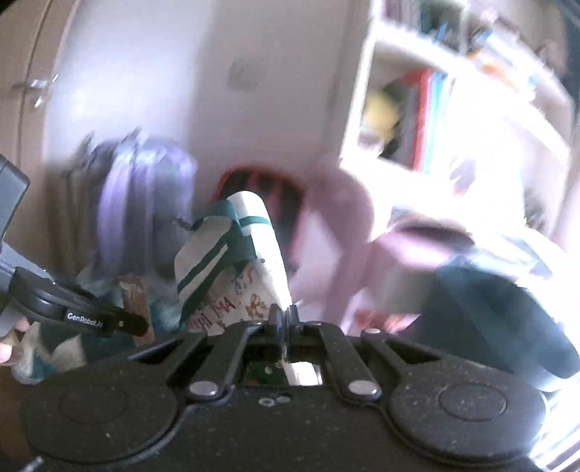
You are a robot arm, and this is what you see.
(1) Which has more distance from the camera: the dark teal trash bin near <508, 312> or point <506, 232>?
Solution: Point <506, 232>
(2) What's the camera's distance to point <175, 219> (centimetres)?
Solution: 65.3 cm
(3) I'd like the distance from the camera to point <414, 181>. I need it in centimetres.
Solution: 60.8 cm
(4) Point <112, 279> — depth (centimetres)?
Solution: 65.3 cm
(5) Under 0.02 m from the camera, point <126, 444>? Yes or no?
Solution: No
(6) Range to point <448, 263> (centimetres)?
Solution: 28.0 cm
